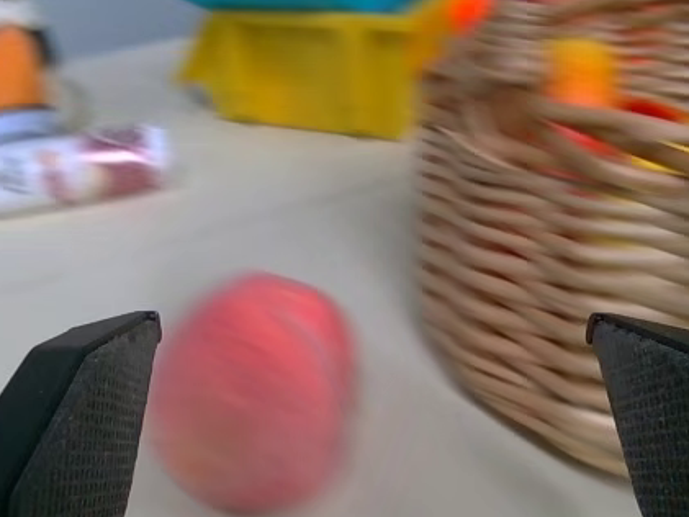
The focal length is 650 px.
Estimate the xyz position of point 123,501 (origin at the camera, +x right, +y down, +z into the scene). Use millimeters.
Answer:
(-30, 33, 85)

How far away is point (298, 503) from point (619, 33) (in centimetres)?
23.7

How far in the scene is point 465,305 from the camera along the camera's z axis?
198mm

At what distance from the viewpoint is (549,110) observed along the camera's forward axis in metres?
0.157

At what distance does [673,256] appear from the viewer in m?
0.148

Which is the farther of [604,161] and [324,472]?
[324,472]

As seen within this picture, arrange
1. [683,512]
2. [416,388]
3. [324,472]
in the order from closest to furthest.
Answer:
1. [683,512]
2. [324,472]
3. [416,388]

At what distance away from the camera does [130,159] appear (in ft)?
1.193

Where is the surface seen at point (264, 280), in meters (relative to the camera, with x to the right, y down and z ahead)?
(-0.023, 0.006, 0.187)

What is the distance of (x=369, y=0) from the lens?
15.33 inches

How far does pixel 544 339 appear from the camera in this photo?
18.0 cm

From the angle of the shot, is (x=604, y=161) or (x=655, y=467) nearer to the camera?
(x=655, y=467)

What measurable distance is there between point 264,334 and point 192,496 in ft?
0.202

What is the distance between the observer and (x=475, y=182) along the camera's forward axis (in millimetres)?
178

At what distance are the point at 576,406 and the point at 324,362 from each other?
71 millimetres

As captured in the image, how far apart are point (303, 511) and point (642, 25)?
24.5cm

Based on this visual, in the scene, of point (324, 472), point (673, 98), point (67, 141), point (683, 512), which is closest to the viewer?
point (683, 512)

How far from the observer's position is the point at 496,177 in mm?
170

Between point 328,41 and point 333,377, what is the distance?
26.2cm

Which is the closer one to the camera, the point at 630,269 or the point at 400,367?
the point at 630,269

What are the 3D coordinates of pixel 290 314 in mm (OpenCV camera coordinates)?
(-15, 16, 181)

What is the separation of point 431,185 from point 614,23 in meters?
0.144

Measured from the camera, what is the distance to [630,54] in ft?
0.958
